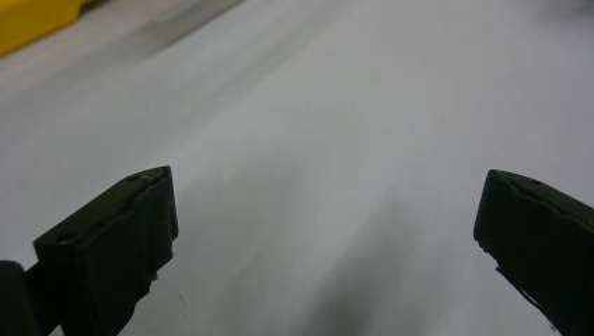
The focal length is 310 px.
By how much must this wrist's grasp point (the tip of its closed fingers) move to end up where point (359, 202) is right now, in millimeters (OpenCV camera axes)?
(21, 9, 38)

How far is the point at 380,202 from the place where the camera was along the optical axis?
15.2 cm

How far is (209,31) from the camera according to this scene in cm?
20.7

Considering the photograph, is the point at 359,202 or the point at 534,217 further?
the point at 359,202

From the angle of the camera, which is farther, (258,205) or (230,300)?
(258,205)

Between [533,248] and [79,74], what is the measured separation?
0.225 m

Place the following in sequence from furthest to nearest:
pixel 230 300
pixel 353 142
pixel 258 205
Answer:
pixel 353 142 → pixel 258 205 → pixel 230 300

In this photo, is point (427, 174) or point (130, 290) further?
point (427, 174)

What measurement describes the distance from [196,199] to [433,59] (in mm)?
181

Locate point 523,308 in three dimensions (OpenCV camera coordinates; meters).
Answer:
(0.099, 0.062, 0.132)

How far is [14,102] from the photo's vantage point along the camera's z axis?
0.164 meters

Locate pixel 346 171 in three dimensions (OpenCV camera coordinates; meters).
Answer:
(0.026, 0.002, 0.160)

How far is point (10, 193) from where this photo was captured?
0.455 feet

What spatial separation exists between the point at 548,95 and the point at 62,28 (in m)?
0.324

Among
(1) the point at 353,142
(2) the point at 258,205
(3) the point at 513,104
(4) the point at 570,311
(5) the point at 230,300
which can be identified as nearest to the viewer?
(4) the point at 570,311

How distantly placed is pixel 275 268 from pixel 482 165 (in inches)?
4.99

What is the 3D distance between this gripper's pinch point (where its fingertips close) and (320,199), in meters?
0.038

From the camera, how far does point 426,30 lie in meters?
0.227

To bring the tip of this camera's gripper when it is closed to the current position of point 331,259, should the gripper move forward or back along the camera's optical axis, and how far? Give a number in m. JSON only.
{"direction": "forward", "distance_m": 0.023}

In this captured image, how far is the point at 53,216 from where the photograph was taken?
0.135m

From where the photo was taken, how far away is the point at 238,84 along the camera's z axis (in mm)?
184

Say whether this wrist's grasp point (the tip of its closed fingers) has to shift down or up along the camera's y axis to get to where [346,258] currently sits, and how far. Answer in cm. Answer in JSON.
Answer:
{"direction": "down", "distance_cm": 3.3}

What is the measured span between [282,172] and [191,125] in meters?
0.058

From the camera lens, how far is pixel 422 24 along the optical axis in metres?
0.230

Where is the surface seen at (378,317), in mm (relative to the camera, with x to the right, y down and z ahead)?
(34, 62, 126)

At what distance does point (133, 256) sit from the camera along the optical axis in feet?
0.221
